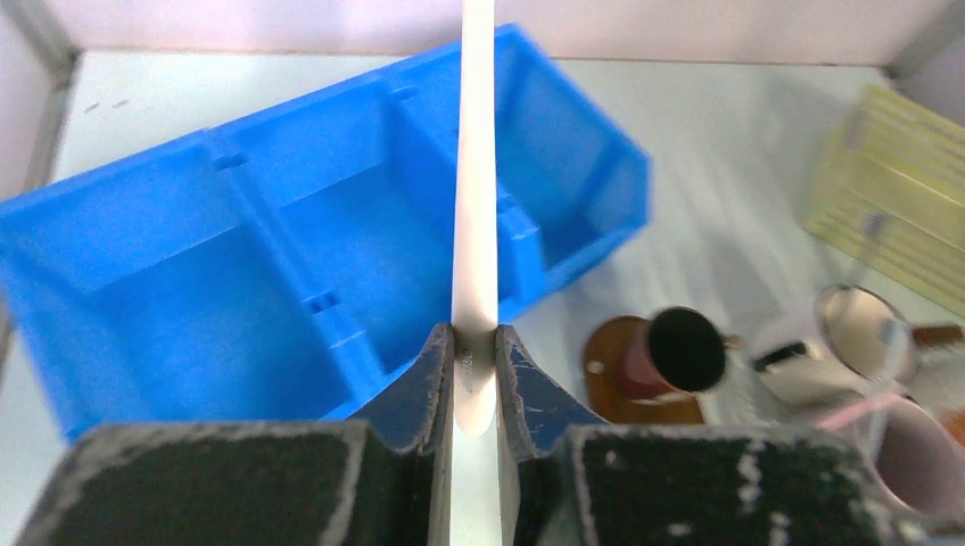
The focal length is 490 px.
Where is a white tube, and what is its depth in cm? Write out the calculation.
Location: (473, 253)
Endpoints: (455, 218), (495, 218)
Apparent size = 495 - 455 = 40 px
True size ~ 1.1 cm
Distance = focal length * true size / apparent size = 490 * 1.1 / 40 = 13.5 cm
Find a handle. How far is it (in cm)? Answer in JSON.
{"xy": [796, 349], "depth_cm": 40.7}
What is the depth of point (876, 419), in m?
0.39
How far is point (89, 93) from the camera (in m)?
0.52
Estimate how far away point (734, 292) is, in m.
0.53
